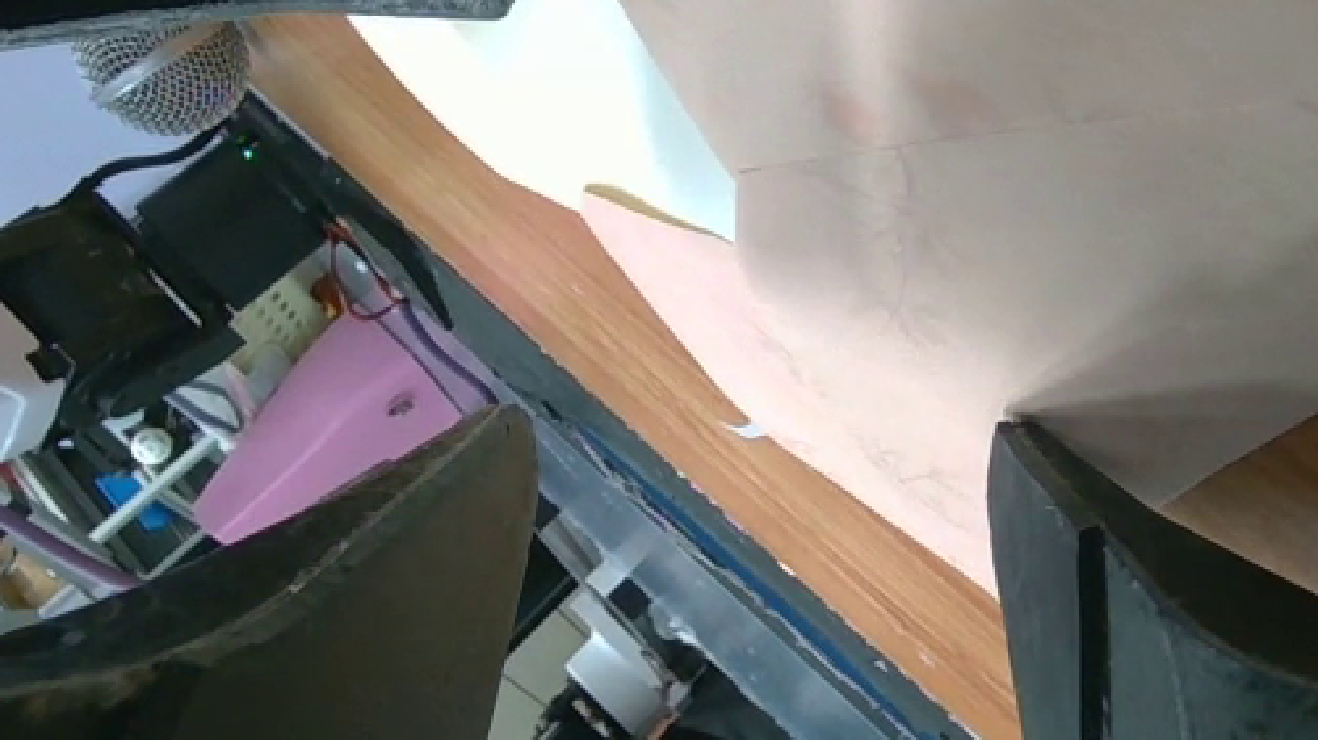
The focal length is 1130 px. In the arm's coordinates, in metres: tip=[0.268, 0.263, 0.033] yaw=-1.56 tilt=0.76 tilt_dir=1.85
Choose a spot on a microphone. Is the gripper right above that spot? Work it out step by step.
Microphone: pixel (169, 74)
Going straight down, the gripper lands at: (868, 322)
Gap right in the picture: about -0.265 m
Gap up in the picture: about -0.132 m, after correcting for the viewing angle (in raw pixels, the point is above the landing spot)
Picture right, in the arm's axes = (cos(yaw), sin(yaw)) = (cos(-1.56), sin(-1.56)) = (0.011, -1.000)
Picture up, in the arm's axes = (-sin(yaw), cos(yaw)) = (1.000, 0.011)
Move = gap right * picture right + gap up * picture up = -0.265 * (0.011, -1.000) + (-0.132) * (1.000, 0.011) = (-0.135, 0.264) m
Goal = tip + move = (0.268, 0.263) + (-0.135, 0.264) = (0.133, 0.527) m
Distance to move = sqrt((-0.135)^2 + 0.264^2) = 0.297 m
Lined up (within 0.02 m)? 0.297 >= 0.02, so no
